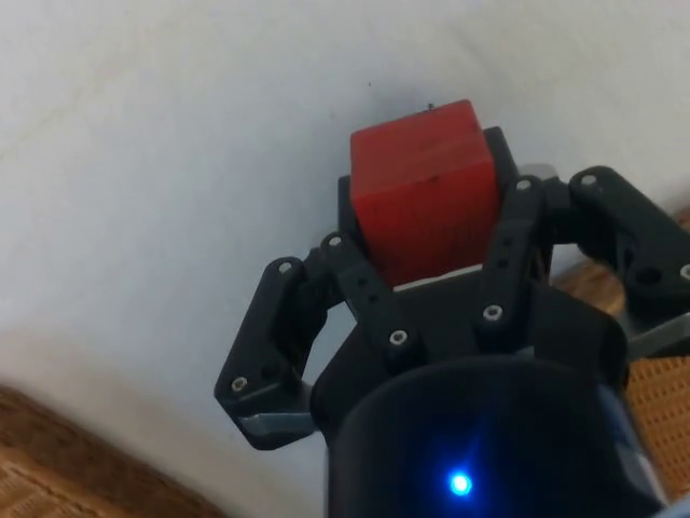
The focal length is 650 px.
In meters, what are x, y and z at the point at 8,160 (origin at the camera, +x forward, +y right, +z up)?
(0.336, -0.172, 0.056)

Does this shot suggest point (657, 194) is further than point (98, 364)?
No

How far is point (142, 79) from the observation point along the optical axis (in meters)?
0.310

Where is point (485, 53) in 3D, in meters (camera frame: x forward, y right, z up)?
(0.305, 0.064, 0.100)

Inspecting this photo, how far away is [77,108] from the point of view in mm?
319

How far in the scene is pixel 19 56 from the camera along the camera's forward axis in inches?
11.92

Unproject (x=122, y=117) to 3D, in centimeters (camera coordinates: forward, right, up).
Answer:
(32.2, -11.0, 7.5)

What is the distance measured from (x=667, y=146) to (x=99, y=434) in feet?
1.355

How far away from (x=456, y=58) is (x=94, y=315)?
0.857 feet

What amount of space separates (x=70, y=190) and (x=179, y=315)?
10.0 cm

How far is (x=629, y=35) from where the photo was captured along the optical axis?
0.300m

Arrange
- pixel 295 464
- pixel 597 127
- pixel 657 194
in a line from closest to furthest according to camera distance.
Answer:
1. pixel 597 127
2. pixel 657 194
3. pixel 295 464

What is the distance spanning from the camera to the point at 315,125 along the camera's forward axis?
1.069 ft

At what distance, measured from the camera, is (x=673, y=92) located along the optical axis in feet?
1.044

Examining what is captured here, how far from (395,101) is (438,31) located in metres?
0.038

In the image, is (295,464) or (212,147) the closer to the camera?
(212,147)

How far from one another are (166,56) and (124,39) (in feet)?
0.063

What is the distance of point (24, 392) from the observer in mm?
450

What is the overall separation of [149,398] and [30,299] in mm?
107

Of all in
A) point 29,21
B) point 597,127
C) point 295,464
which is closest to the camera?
point 29,21

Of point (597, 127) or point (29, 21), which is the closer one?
point (29, 21)

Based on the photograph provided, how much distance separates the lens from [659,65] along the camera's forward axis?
1.016 ft

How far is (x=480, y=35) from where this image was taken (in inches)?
11.78
